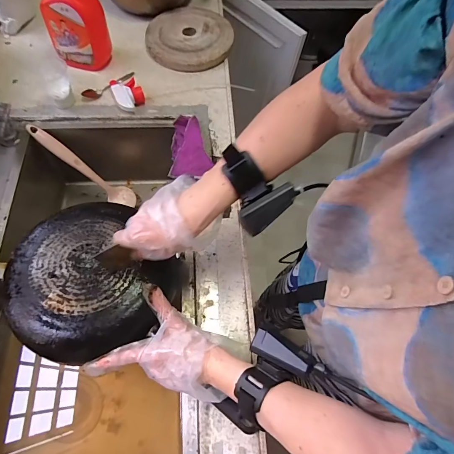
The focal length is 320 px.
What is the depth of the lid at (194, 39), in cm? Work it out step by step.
Endpoints: (144, 38), (234, 38)
Actual span ~ 21.9 cm
Apparent span = 234 - 144 = 90 px
Depth = focal length * actual span / apparent span = 320 * 21.9 / 90 = 77.9 cm
